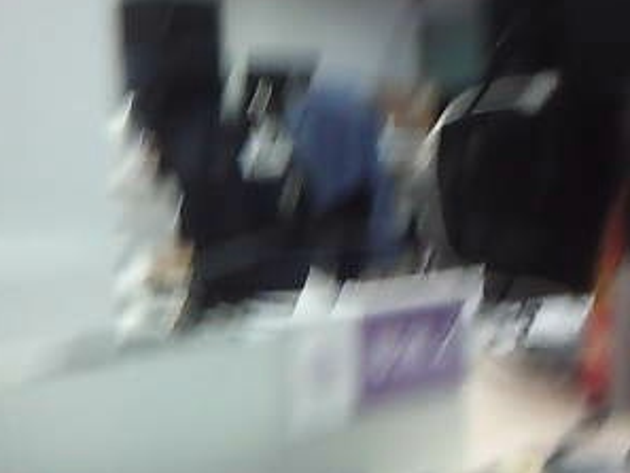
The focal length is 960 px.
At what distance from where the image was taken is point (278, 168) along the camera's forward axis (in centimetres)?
371.6

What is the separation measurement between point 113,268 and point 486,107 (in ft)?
1.718

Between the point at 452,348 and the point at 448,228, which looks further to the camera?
the point at 448,228

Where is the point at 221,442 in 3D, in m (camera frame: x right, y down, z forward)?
(-0.063, 0.140, 0.651)

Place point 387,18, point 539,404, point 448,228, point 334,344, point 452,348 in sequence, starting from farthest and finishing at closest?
point 387,18 > point 448,228 > point 539,404 > point 452,348 > point 334,344

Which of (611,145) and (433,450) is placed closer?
(433,450)

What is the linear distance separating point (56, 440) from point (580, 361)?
656 mm

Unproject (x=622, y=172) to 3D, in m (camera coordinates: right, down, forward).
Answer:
(0.335, -0.069, 1.054)

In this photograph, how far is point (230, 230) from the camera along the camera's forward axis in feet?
8.451

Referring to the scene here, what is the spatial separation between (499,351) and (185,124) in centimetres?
157.0

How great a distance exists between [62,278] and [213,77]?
202.9 cm

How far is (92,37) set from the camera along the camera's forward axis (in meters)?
0.700

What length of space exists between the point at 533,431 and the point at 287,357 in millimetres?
355

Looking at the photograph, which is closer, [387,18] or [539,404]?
[539,404]

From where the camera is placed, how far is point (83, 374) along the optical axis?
0.583 m

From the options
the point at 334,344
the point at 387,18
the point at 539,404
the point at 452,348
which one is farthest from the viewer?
the point at 387,18

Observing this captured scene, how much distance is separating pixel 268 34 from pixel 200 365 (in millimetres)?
4674

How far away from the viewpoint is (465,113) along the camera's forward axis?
3.553ft

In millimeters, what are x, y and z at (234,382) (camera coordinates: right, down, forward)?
(-55, 99, 650)

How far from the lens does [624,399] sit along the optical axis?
0.965 meters

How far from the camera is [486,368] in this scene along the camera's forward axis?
3.724 feet

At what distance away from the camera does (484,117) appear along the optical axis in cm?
107.9

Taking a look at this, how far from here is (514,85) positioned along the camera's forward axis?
1.073 m
